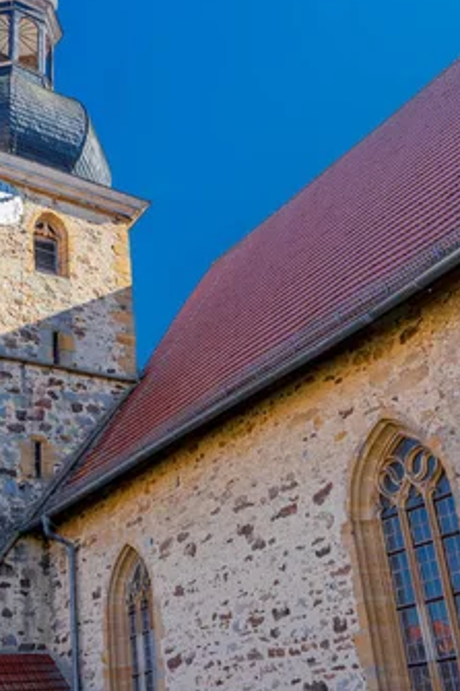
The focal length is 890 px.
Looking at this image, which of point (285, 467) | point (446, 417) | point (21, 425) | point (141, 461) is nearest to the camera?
point (446, 417)

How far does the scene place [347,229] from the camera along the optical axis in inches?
410

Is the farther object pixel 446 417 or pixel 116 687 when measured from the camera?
pixel 116 687

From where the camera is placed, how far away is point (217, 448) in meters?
8.93

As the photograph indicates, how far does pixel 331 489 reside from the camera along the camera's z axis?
24.6 feet

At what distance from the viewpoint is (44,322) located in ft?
44.6

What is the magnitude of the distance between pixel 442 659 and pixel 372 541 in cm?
107

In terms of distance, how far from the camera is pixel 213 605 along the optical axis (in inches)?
332

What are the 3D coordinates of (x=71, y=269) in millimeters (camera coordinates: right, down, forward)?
(-2580, -1226, 14542)

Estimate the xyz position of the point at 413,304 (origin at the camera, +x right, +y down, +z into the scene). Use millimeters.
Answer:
(1457, -320, 7190)

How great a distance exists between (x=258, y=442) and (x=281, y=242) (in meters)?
4.61

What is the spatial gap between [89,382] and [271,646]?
21.7 feet

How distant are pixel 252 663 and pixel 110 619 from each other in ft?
9.33

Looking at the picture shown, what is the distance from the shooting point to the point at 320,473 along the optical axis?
7645mm

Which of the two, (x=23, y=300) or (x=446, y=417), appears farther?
(x=23, y=300)

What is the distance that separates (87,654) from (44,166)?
8.13 m

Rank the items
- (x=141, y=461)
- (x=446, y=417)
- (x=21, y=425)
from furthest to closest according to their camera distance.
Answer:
(x=21, y=425) → (x=141, y=461) → (x=446, y=417)

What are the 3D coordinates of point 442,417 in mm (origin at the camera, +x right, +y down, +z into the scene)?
(1594, 547, 6723)

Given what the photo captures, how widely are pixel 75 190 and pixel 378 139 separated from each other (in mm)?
5292

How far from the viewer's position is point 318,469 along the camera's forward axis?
7.68m

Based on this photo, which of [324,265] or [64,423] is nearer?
[324,265]

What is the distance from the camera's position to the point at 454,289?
692 cm

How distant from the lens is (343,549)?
7.22 meters
